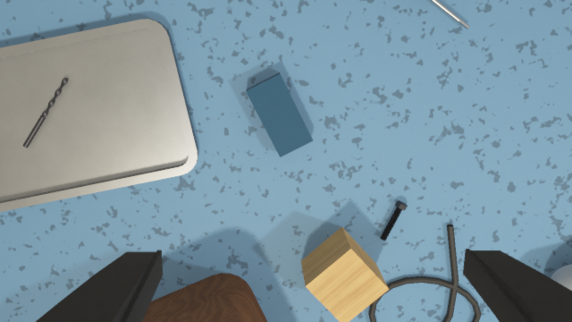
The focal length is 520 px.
How far to the left or right of where the gripper is pointing is the cube seen at x=342, y=276? Round it.
Answer:
4 cm to the right.
In this image, how far are the gripper's fingertips from the block seen at x=279, y=114? Round it.
Answer:
30 cm.
Report the distance the bolt seen at x=393, y=219 lies ahead of the fingertips along the gripper's heading. Round it.
Answer:
31 cm.
Do I correct left or right to get aligned with the tray seen at x=93, y=114?
Answer:
Left.
What vertical correction in the tool frame aligns the tool tip with the cube seen at x=342, y=276? Round it.
Answer:
14 cm down.
